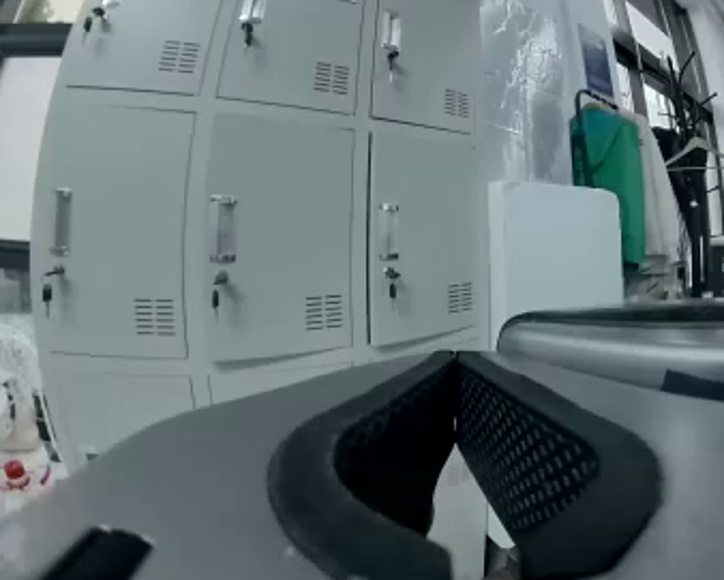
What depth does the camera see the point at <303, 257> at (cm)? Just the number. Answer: 59.6
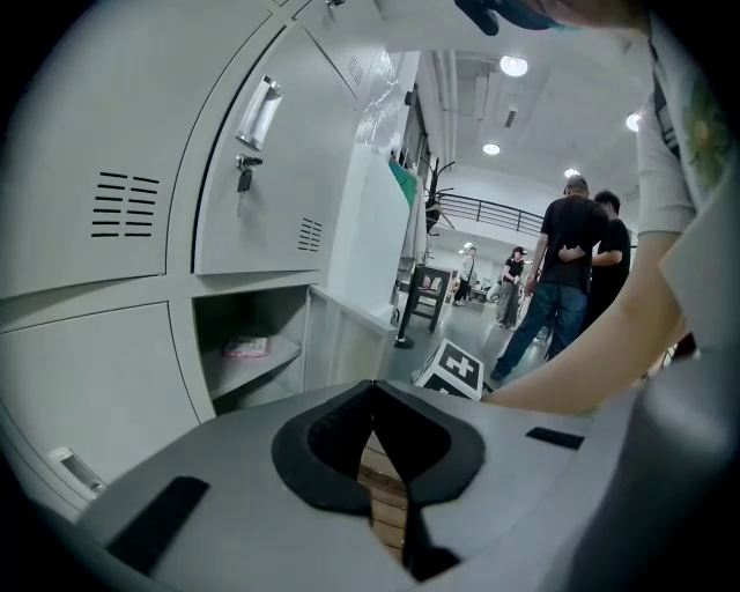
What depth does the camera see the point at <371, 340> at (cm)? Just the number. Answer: 32.3
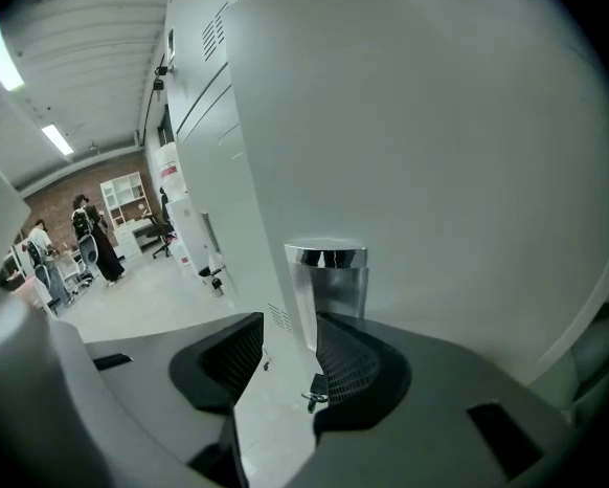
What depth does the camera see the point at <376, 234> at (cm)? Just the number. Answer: 10.9
